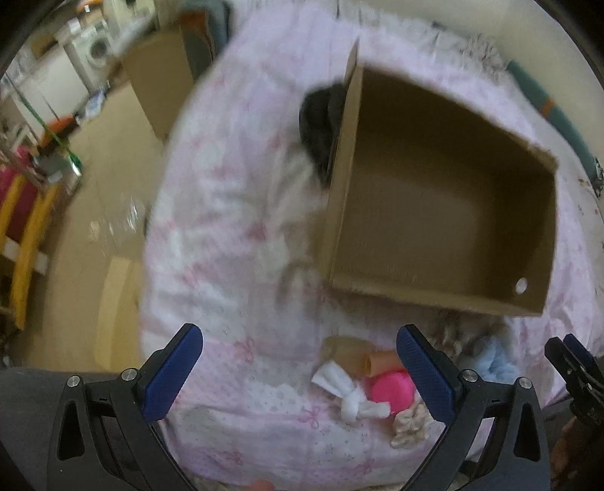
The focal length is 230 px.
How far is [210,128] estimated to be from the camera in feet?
0.923

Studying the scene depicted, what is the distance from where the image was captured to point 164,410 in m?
0.061

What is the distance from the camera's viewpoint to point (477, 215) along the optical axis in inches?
9.50

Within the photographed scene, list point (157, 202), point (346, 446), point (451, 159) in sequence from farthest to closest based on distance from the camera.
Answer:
point (157, 202)
point (451, 159)
point (346, 446)

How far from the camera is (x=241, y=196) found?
0.824 ft

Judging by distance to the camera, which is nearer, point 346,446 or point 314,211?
point 346,446

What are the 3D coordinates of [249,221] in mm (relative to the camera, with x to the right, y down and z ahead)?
(-54, -39, 246)

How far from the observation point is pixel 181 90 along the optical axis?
0.543 m

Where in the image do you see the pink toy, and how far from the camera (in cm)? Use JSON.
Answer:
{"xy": [389, 389], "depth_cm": 18.0}

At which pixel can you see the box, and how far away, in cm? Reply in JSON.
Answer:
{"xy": [446, 204], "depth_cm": 24.1}

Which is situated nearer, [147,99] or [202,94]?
[202,94]

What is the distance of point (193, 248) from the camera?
0.766 feet

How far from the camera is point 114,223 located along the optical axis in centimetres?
76.5

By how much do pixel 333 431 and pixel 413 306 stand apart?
0.152 metres

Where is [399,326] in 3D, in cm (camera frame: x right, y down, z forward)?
(10.4, 7.3, 21.9)

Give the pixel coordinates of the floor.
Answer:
[94,196]

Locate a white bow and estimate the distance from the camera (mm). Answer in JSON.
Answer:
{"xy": [351, 393], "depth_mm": 181}

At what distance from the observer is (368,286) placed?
6.34 inches

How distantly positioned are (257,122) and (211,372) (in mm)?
314

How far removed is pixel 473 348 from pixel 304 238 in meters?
0.240

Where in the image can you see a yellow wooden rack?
(26, 242)

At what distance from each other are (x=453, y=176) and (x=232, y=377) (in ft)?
1.127
